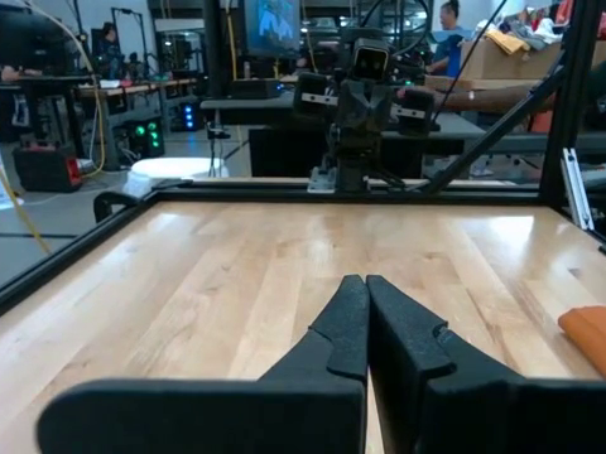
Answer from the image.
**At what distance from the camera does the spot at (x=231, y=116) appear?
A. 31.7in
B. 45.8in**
B.

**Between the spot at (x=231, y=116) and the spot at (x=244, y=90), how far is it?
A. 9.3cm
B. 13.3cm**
A.

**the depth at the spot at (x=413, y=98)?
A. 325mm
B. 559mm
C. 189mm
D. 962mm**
B.

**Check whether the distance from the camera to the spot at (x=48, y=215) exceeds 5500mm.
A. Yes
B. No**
B.

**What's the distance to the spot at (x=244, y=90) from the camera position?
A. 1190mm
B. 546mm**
A.

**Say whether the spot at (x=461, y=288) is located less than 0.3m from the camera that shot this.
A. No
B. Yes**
A.

